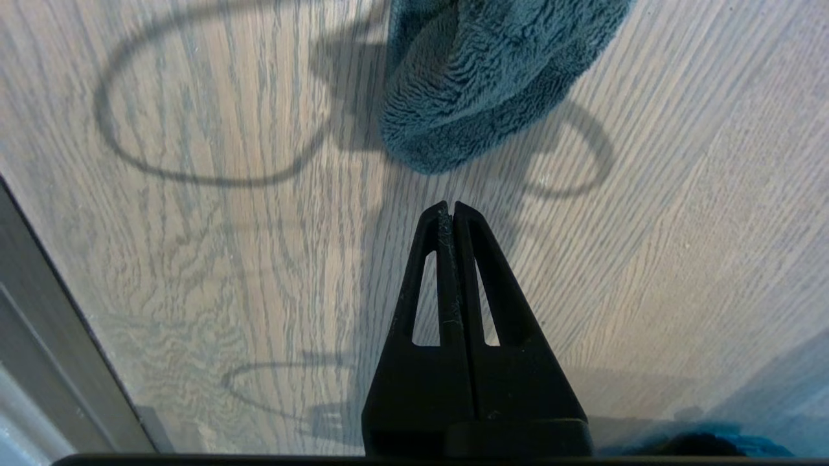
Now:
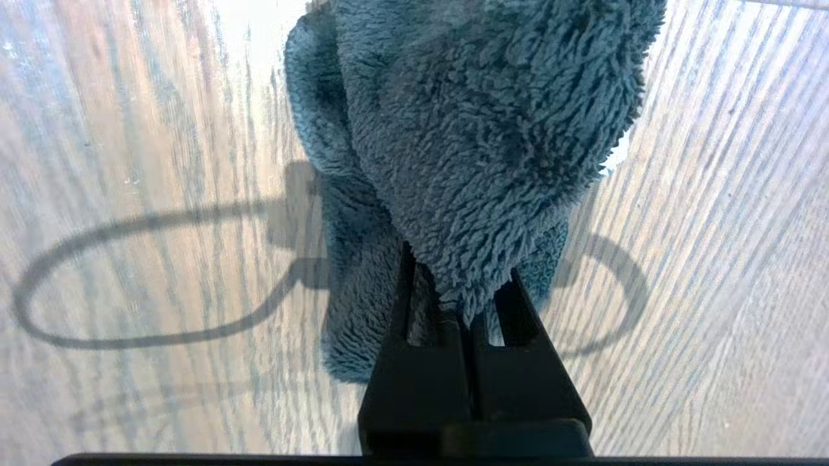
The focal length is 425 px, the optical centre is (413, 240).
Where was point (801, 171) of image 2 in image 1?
out of view
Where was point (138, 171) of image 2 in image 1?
out of view
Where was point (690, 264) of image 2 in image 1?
[683, 80]
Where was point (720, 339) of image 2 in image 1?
[696, 159]
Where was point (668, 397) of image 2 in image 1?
[644, 214]
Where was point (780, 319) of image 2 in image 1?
[749, 144]
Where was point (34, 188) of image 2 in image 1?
out of view
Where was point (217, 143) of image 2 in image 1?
out of view
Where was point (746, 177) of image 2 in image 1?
out of view
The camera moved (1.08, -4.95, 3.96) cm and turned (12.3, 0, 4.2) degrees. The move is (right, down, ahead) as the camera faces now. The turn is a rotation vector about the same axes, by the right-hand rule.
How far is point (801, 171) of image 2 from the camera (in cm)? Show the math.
In image 1: out of view, so can't triangulate
Estimated depth ~ 14.7 cm
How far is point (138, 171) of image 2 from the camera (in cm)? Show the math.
In image 1: out of view, so can't triangulate
Estimated depth ~ 14.0 cm
